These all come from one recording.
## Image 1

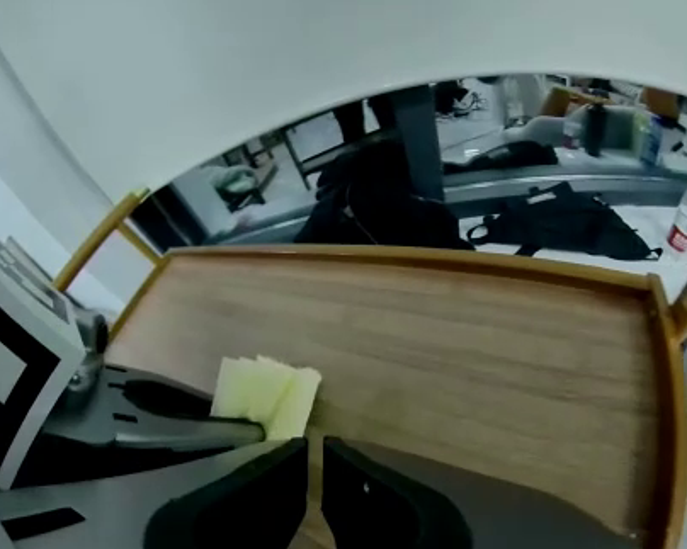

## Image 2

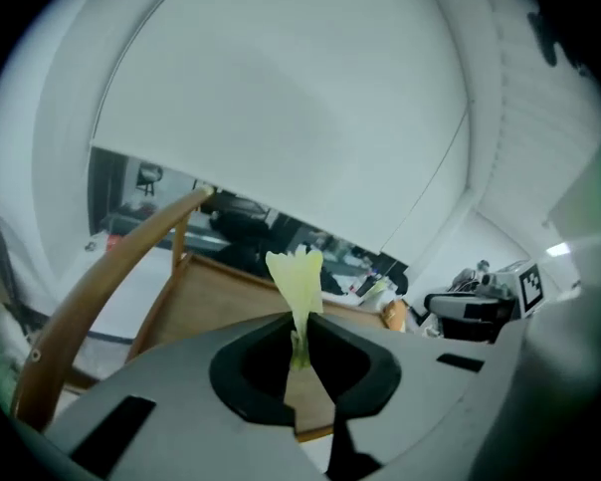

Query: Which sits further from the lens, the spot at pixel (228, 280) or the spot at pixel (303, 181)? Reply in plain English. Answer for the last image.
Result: The spot at pixel (303, 181) is the more distant one.
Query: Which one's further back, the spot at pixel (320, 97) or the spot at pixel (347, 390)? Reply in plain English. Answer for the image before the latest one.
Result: The spot at pixel (320, 97), by depth.
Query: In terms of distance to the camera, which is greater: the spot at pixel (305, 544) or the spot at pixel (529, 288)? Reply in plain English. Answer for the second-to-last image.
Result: The spot at pixel (529, 288), I'd say.
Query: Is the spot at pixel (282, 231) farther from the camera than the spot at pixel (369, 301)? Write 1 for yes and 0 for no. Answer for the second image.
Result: 0
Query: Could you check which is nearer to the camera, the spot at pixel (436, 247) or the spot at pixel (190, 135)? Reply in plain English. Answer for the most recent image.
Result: Looks like the spot at pixel (190, 135).
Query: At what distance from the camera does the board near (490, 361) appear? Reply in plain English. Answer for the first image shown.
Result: It's 14.5 centimeters away.
